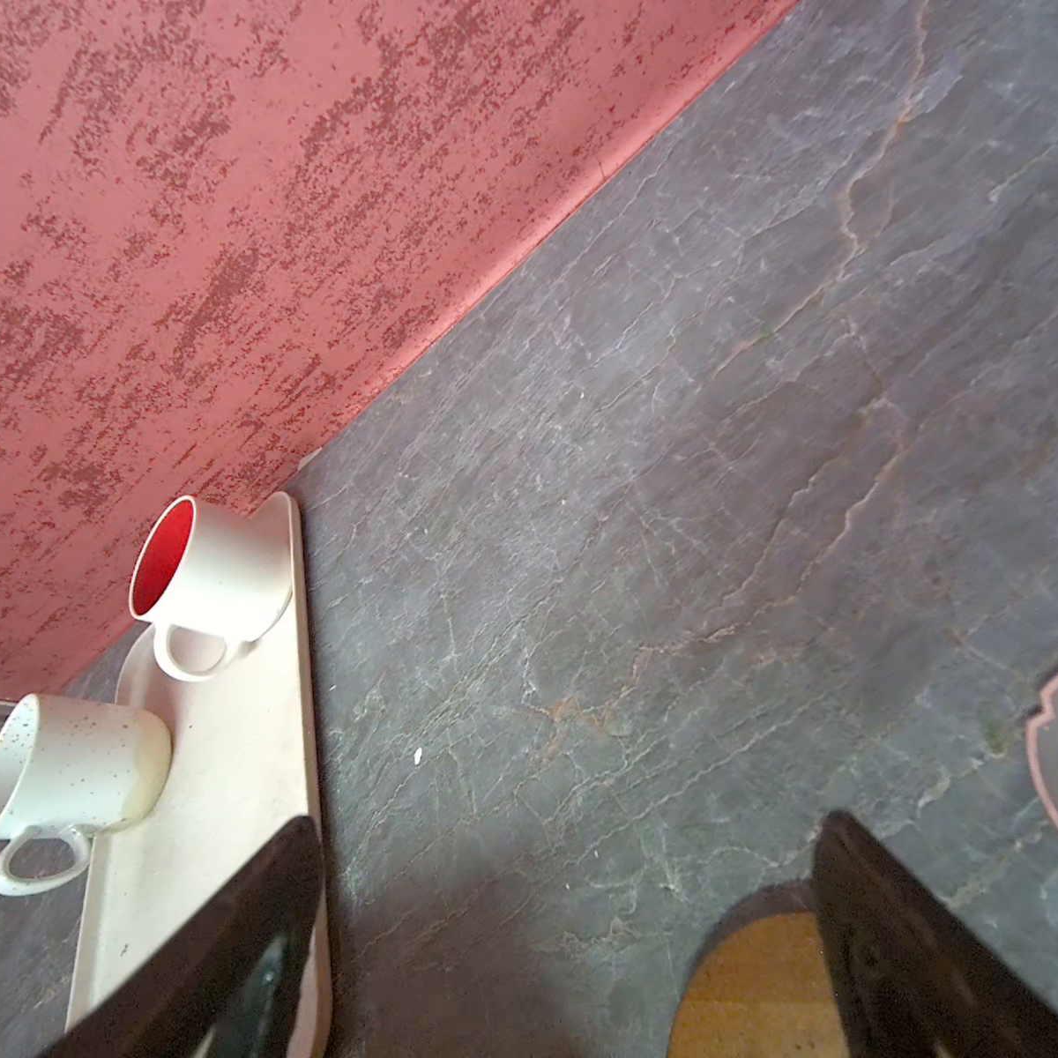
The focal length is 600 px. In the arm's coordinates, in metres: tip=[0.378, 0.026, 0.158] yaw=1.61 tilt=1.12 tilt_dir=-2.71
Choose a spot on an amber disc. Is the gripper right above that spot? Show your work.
Amber disc: pixel (756, 989)
Where the gripper would land: (828, 862)
Error right in the image ≈ -0.025 m
Error up in the image ≈ -0.032 m
Image right, in the arm's axes = (cos(yaw), sin(yaw)) = (cos(1.61), sin(1.61)) = (-0.039, 0.999)
Image up, in the arm's axes = (-sin(yaw), cos(yaw)) = (-0.999, -0.039)
Move = error right × image right + error up × image up = -0.025 × (-0.039, 0.999) + (-0.032) × (-0.999, -0.039) = (0.033, -0.024) m
Goal = tip + move = (0.378, 0.026) + (0.033, -0.024) = (0.411, 0.002) m
Distance to move = √(0.033² + (-0.024)²) = 0.041 m
Lined up (within 0.02 m)? 0.041 ≥ 0.02, so no
